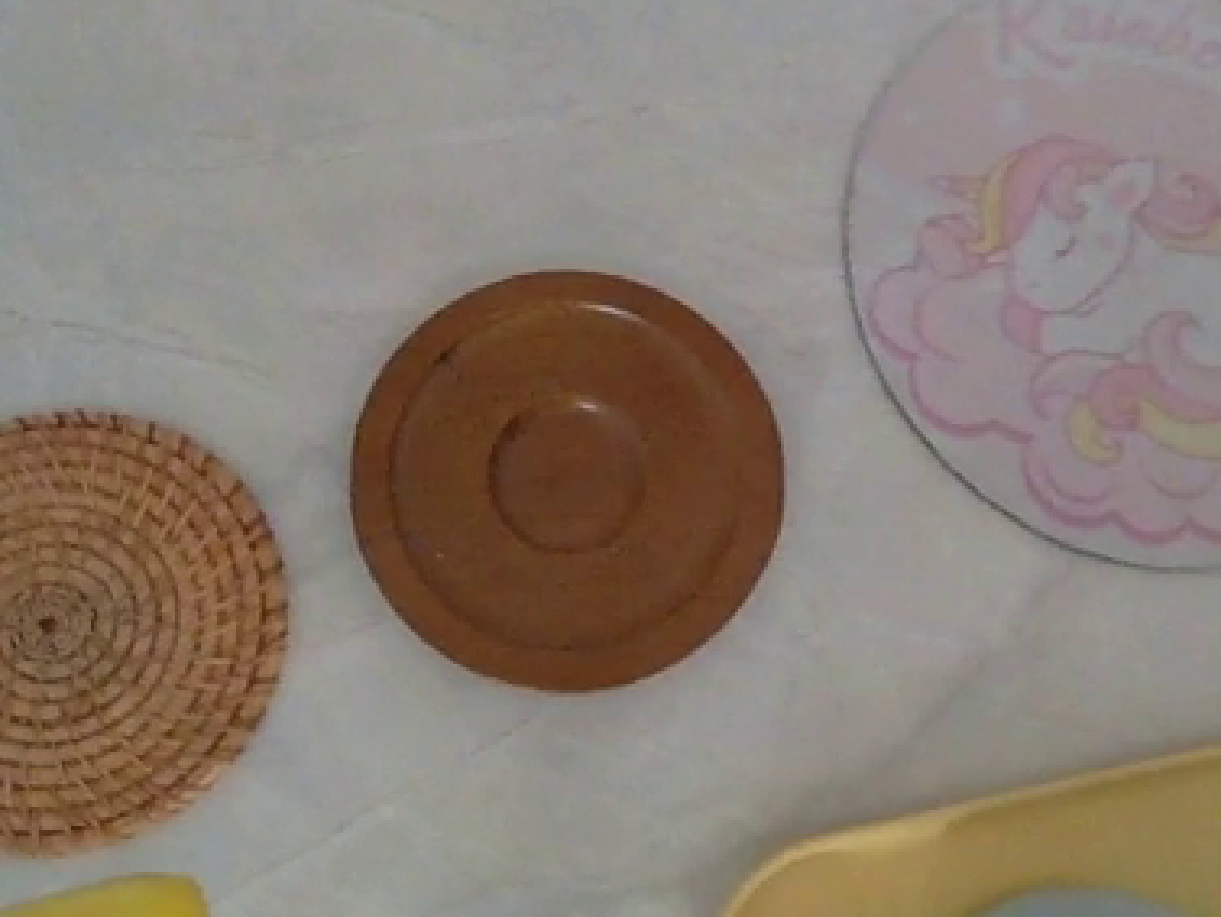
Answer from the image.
With the gripper camera view in mind, would the brown coaster seen at (568, 442) be wider than 79 millimeters? Reply YES or NO. Answer: YES
In the photo, is the brown coaster seen at (568, 442) further right or further left than the round wicker coaster seen at (56, 594)? Answer: Right
Determine whether the brown coaster seen at (568, 442) is down or up from the round wicker coaster seen at (56, 594) in the image. Answer: Up
